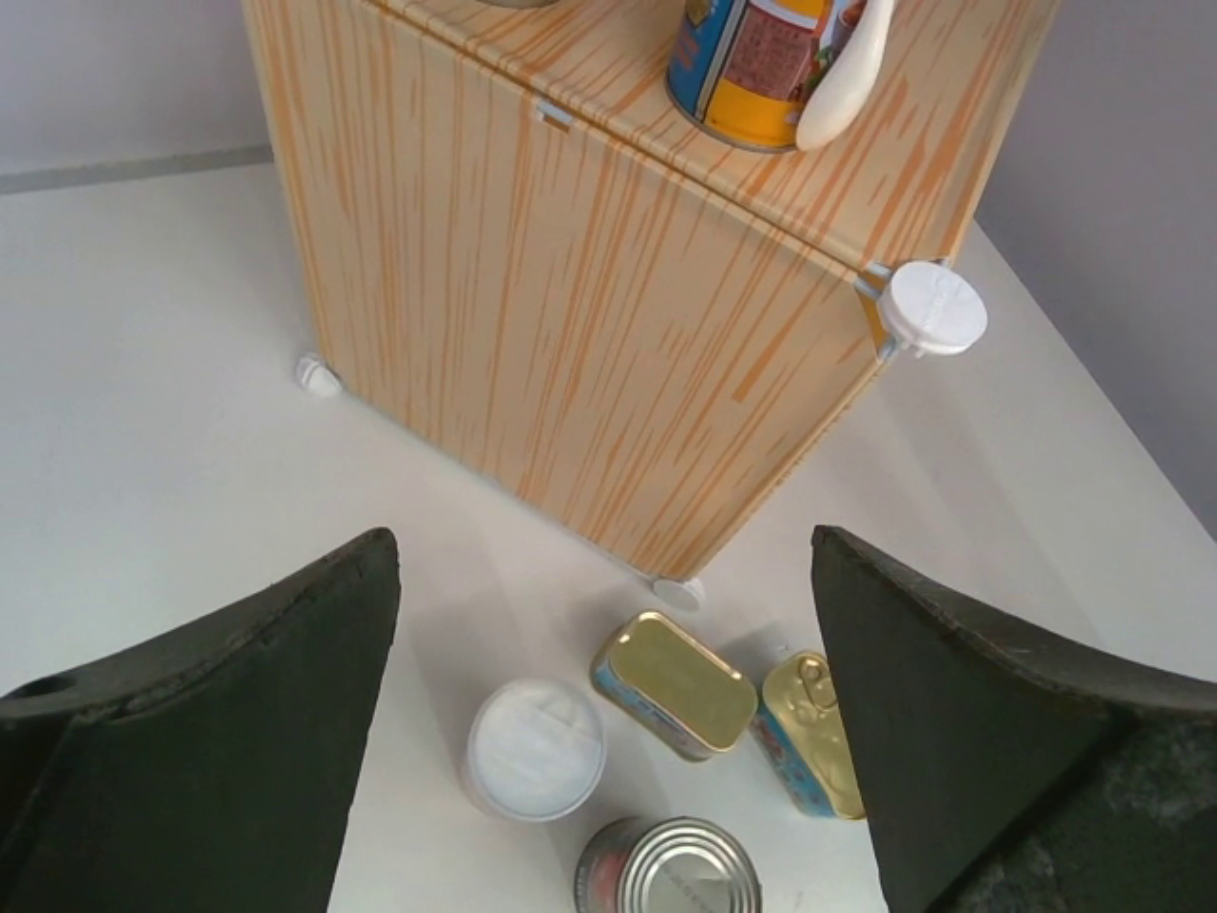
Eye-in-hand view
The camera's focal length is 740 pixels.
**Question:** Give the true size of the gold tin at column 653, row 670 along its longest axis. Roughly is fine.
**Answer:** 0.10 meters

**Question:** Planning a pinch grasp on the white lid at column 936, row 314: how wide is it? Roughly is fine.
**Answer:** 0.04 meters

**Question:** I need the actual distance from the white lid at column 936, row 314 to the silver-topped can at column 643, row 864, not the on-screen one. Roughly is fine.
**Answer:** 0.28 meters

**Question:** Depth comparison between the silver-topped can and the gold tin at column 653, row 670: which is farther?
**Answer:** the gold tin

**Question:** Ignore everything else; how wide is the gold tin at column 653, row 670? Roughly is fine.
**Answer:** 0.06 meters

